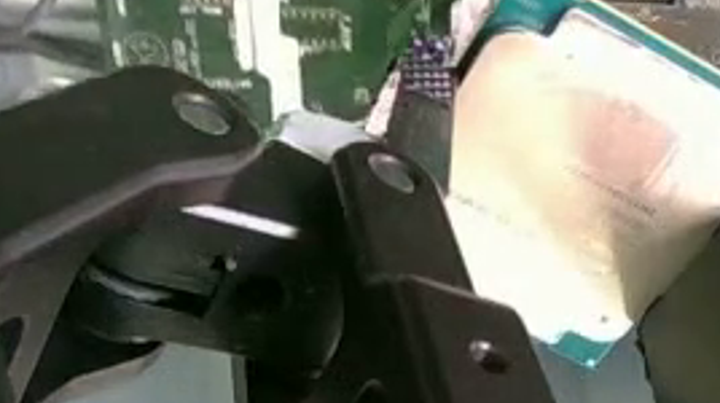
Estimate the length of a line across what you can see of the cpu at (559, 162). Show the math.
True span ≈ 4.1 cm
Opposite edges: (454, 99), (700, 247)
Span in pixels = sqrt((700 - 454)^2 + (247 - 99)^2) = 287 px
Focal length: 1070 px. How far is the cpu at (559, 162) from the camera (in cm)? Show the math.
Depth = focal length * true span / span in pixels = 1070 * 4.1 / 287 = 15.3 cm
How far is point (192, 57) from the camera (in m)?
0.29
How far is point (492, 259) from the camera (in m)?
0.15
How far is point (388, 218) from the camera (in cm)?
10.3
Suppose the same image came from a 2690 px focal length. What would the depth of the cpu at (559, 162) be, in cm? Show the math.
Depth = focal length * true span / span in pixels = 2690 * 4.1 / 287 = 38.4 cm
